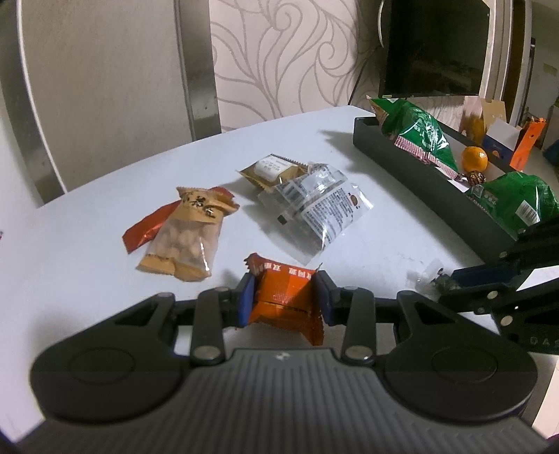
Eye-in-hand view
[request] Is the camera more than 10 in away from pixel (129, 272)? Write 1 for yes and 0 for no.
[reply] 0
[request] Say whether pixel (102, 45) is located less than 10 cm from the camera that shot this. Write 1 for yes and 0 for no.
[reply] 0
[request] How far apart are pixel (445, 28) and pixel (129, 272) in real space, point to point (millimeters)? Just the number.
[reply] 1060
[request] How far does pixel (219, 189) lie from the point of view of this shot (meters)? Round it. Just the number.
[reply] 0.27
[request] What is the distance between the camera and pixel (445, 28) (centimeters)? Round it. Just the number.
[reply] 59
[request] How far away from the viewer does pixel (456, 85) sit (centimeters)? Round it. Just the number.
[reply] 81
